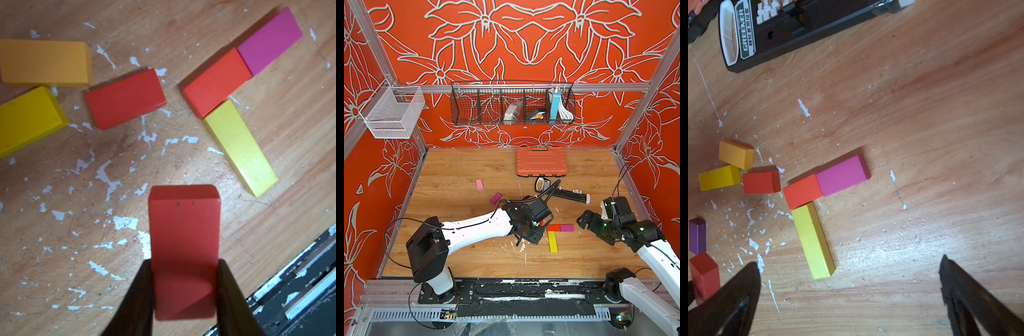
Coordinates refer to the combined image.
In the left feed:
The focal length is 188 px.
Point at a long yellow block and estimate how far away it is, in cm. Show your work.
Pixel: (241, 148)
Opposite edges: (215, 108), (268, 189)
Size in pixels = √((268 − 215)² + (189 − 108)²) = 97 px
True size ≈ 8.8 cm
Depth = focal length × true size / size in pixels = 188 × 8.8 / 97 = 17.1 cm
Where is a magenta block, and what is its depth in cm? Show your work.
Pixel: (268, 41)
Opposite edges: (245, 62), (296, 21)
Size in pixels = √((296 − 245)² + (62 − 21)²) = 65 px
True size ≈ 6.0 cm
Depth = focal length × true size / size in pixels = 188 × 6.0 / 65 = 17.4 cm
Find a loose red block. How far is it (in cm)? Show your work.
Pixel: (126, 98)
Opposite edges: (89, 111), (161, 84)
Size in pixels = √((161 − 89)² + (111 − 84)²) = 77 px
True size ≈ 6.1 cm
Depth = focal length × true size / size in pixels = 188 × 6.1 / 77 = 14.9 cm
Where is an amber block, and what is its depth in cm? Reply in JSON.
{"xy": [44, 62], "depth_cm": 14.2}
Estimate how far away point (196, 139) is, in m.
0.181
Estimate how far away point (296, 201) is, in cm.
20.5
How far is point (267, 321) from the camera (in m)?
0.218
